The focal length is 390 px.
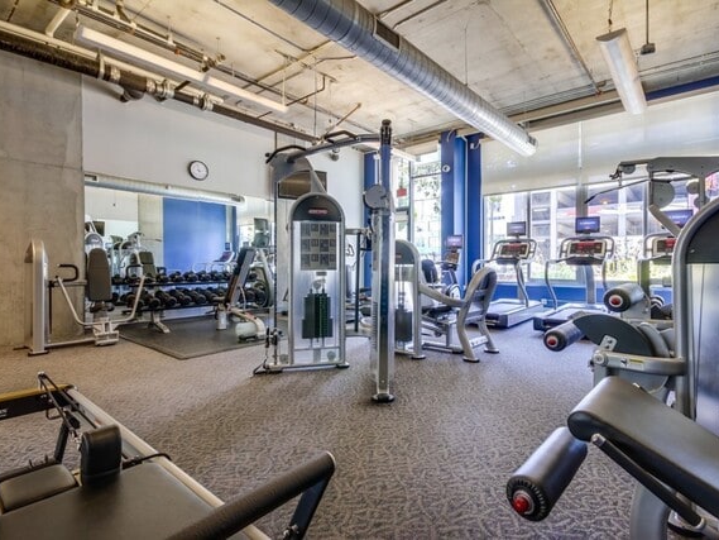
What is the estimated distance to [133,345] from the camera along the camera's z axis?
17.5 ft

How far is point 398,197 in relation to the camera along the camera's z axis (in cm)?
999

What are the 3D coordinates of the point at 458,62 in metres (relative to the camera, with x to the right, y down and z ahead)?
(1.49, -3.11, 5.75)

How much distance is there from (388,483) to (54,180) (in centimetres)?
615

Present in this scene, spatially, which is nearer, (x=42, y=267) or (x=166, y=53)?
(x=42, y=267)

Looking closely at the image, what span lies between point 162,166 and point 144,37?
2.50 metres

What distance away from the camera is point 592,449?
2.41m

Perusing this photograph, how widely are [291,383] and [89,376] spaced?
2.02m

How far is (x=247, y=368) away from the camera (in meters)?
4.26

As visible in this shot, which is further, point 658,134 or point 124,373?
point 658,134

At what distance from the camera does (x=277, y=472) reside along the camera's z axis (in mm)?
2167

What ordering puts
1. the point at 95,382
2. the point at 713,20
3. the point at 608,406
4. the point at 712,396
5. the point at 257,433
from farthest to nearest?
the point at 713,20, the point at 95,382, the point at 257,433, the point at 712,396, the point at 608,406

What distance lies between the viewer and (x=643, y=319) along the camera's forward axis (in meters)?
2.42

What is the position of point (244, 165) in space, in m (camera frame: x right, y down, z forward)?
(-2.31, -2.12, 7.98)

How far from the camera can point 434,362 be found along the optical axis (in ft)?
14.7

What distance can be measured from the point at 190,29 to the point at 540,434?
5.85 meters

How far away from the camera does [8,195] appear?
5.27 metres

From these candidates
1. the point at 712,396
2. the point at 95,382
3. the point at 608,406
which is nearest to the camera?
the point at 608,406

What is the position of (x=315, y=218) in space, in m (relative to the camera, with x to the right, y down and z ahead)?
(-0.49, -0.59, 4.43)

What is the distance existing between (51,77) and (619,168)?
7062mm

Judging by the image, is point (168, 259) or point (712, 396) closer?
point (712, 396)

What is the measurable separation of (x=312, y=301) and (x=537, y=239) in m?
6.30

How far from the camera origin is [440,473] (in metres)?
2.13
